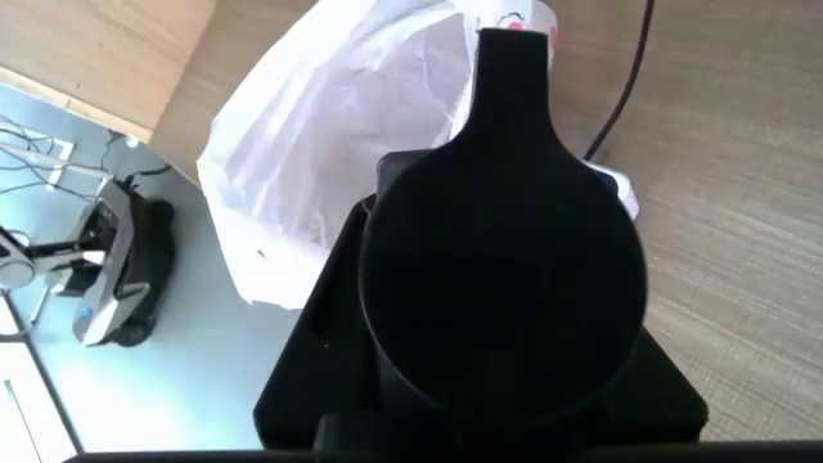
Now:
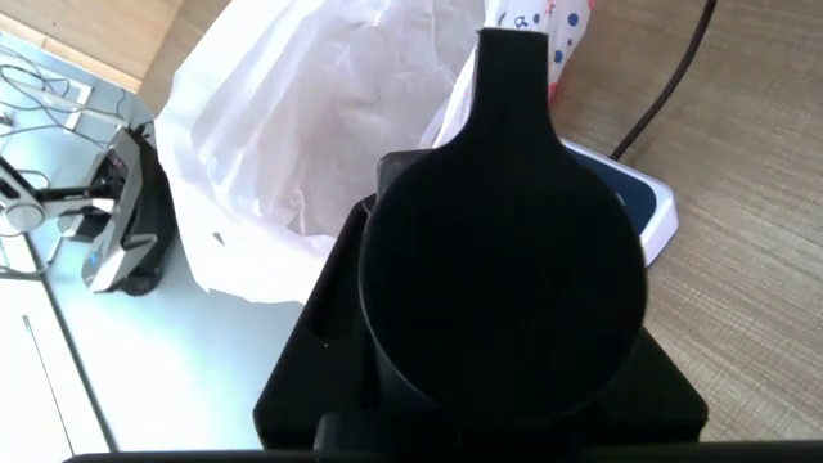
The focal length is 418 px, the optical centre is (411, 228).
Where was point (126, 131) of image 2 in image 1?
[115, 183]
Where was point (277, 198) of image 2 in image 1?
[298, 223]
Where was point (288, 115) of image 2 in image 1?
[306, 149]
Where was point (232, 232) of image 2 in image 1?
[271, 249]
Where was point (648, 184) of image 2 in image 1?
[611, 177]
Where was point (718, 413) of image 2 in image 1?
[687, 353]
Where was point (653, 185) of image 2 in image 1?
[615, 178]
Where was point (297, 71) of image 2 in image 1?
[313, 112]
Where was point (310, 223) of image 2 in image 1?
[330, 241]
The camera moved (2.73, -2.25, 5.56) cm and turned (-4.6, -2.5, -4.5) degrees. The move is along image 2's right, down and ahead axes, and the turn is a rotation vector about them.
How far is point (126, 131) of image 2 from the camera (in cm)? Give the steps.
Same point in image 1: (115, 183)
Lens distortion: small
With the camera's turn undone = (115, 183) rotated by (4.6, 2.5, 4.5) degrees = (143, 128)
Shift in x = 143 - 126 = 17 px
Pixels from centre = 143 - 411 = -268 px
Depth = (focal length × move right - pixels from centre × move ahead) / shift = (418 × 2.73 - (-268) × 5.56) / 17 = (1141.14 - (-1490.08)) / 17 = 2631.22 / 17 = 154.8 cm
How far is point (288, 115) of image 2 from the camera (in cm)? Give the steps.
Same point in image 1: (306, 149)
Lens distortion: small
With the camera's turn undone = (306, 149) rotated by (4.6, 2.5, 4.5) degrees = (331, 107)
Shift in x = 331 - 288 = 43 px
Pixels from centre = 331 - 411 = -80 px
Depth = (focal length × move right - pixels from centre × move ahead) / shift = (418 × 2.73 - (-80) × 5.56) / 43 = (1141.14 - (-444.8)) / 43 = 1585.94 / 43 = 36.9 cm
